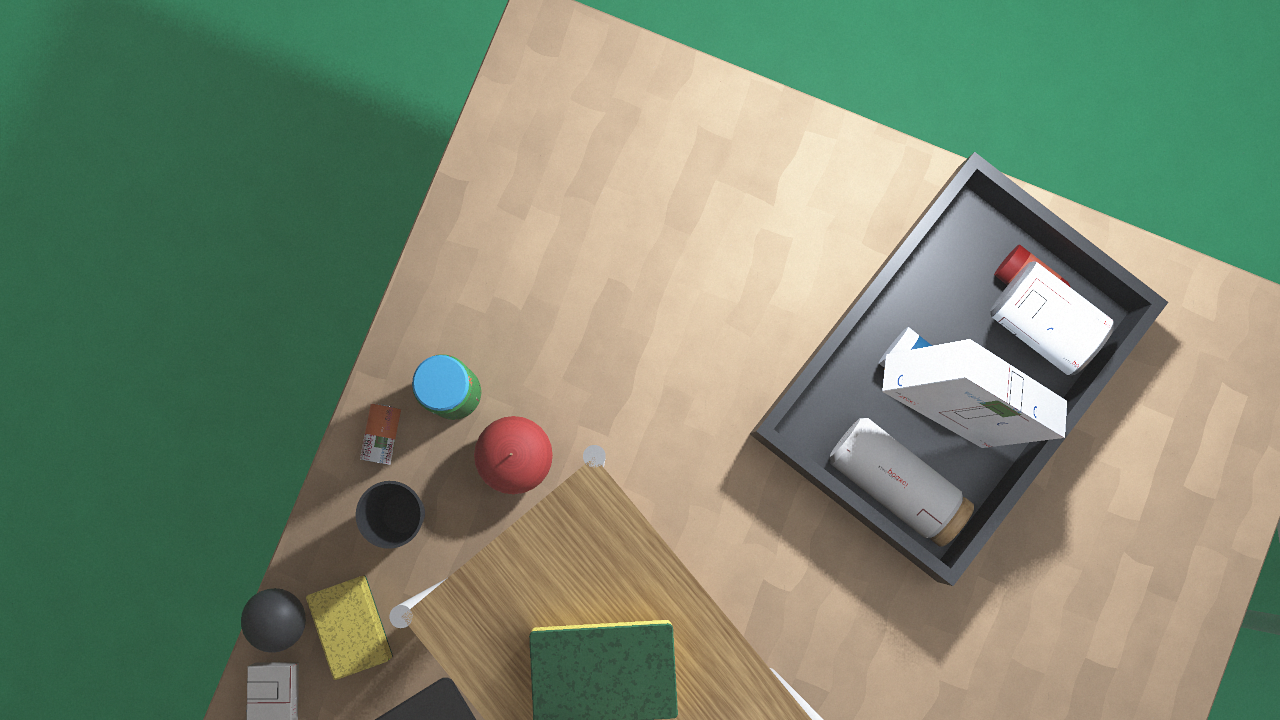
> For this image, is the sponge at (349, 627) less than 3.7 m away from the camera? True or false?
True.
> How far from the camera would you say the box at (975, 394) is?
1.48 m.
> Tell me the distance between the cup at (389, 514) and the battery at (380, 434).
0.09 m.
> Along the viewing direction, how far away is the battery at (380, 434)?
1.63 m.
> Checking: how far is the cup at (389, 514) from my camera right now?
1.65 m.
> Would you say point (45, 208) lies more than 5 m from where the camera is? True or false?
False.
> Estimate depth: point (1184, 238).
2.60 m.
